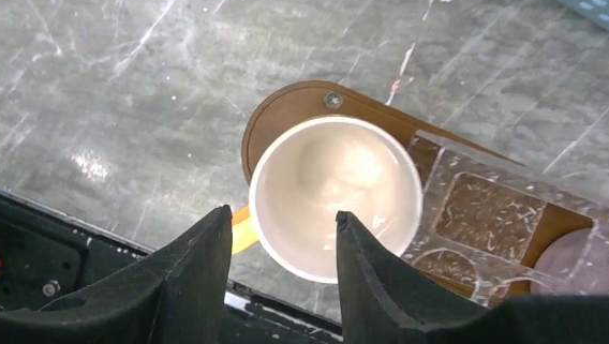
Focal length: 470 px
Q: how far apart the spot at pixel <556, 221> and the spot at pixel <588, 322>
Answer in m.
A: 0.325 m.
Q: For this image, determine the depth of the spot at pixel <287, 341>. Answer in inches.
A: 14.6 in.
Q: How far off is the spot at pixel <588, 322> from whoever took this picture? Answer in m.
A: 0.033 m.
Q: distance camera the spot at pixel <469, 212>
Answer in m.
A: 0.244 m.
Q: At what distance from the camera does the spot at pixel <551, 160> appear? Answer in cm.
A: 33.9 cm.
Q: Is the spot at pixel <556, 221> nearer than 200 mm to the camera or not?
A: No.
